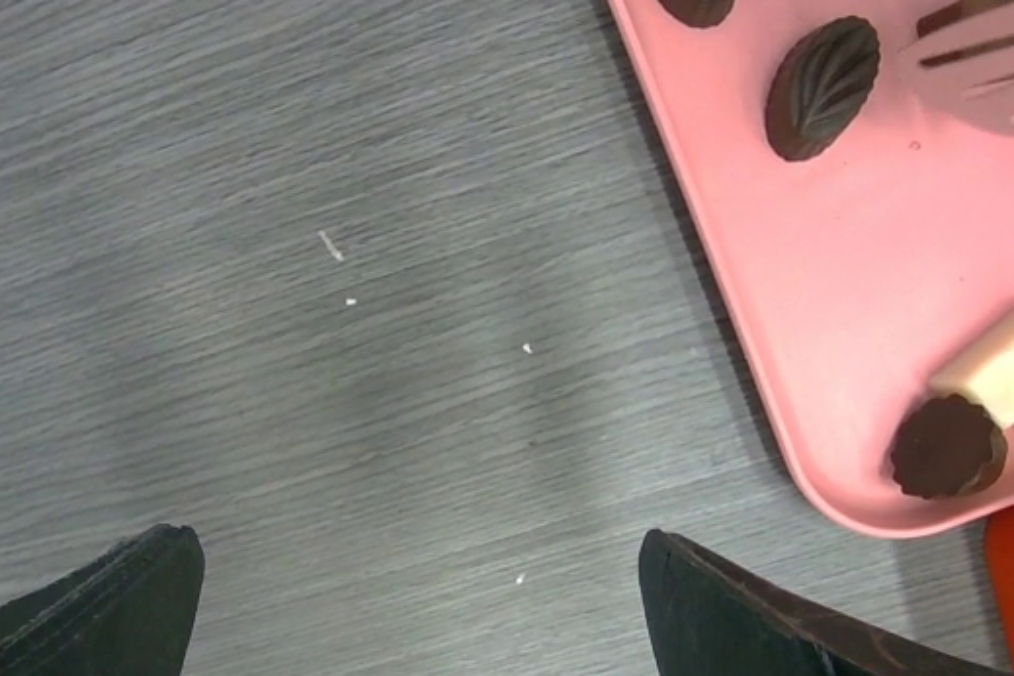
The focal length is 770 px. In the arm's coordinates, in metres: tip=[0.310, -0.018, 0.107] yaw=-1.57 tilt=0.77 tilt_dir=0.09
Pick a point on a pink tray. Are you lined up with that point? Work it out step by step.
Pink tray: at (866, 258)
Spot straight below the gripper: (447, 474)
Error right in the picture ≈ 0.122 m
Error up in the picture ≈ 0.064 m
Picture right, in the arm's axes = (cos(yaw), sin(yaw)) = (cos(-1.57), sin(-1.57)) = (0.001, -1.000)
Picture up, in the arm's axes = (-sin(yaw), cos(yaw)) = (1.000, 0.001)
Move = error right × picture right + error up × picture up = 0.122 × (0.001, -1.000) + 0.064 × (1.000, 0.001) = (0.064, -0.122) m
Target = tip + move = (0.310, -0.018) + (0.064, -0.122) = (0.374, -0.140) m
Distance to move = √(0.064² + (-0.122)²) = 0.138 m
Lined up (within 0.02 m)? 0.138 ≥ 0.02, so no
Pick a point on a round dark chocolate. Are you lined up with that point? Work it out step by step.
Round dark chocolate: at (700, 10)
Spot straight below the gripper: (447, 474)
Error right in the picture ≈ 0.070 m
Error up in the picture ≈ 0.130 m
Picture right, in the arm's axes = (cos(yaw), sin(yaw)) = (cos(-1.57), sin(-1.57)) = (0.001, -1.000)
Picture up, in the arm's axes = (-sin(yaw), cos(yaw)) = (1.000, 0.001)
Move = error right × picture right + error up × picture up = 0.070 × (0.001, -1.000) + 0.130 × (1.000, 0.001) = (0.130, -0.070) m
Target = tip + move = (0.310, -0.018) + (0.130, -0.070) = (0.440, -0.088) m
Distance to move = √(0.130² + (-0.070)²) = 0.148 m
Lined up (within 0.02 m)? 0.148 ≥ 0.02, so no
